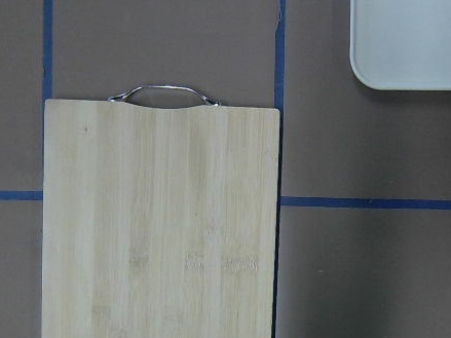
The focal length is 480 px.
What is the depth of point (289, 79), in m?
0.50
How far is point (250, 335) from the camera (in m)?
0.51
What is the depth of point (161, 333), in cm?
50.4
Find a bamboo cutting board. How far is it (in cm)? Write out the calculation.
Position in the image: (161, 196)
Edges: (43, 257), (273, 265)
Apparent span = √((273 − 43)² + (265 − 257)²) = 230 px
Actual span ≈ 24.2 cm
Distance = focal length × actual span ÷ apparent span = 480 × 24.2 ÷ 230 = 50.5 cm
